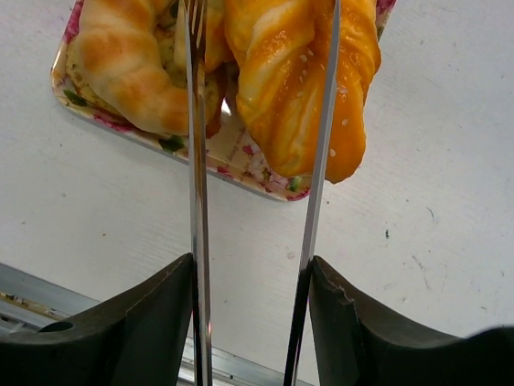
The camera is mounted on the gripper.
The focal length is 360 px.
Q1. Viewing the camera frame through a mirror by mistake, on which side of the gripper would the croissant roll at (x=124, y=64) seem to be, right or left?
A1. right

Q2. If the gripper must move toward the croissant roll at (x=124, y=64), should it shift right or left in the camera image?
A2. left

